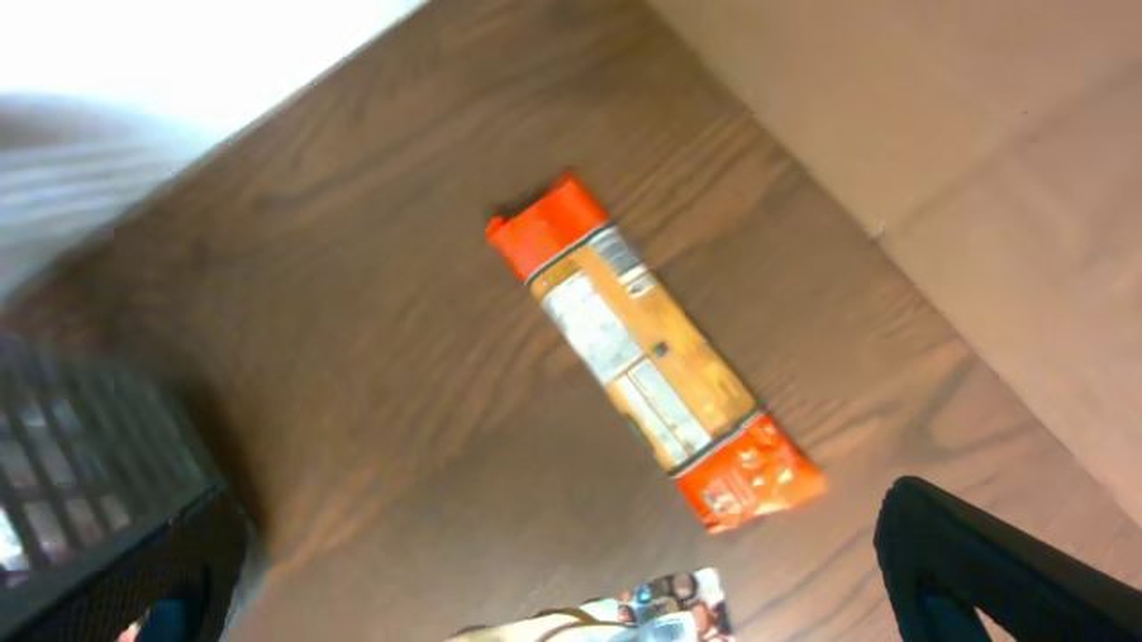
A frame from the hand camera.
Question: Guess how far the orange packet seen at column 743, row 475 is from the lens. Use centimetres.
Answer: 40.6 cm

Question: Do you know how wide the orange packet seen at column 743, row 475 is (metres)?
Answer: 0.081 m

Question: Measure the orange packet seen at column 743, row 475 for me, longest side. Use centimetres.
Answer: 29.0 cm

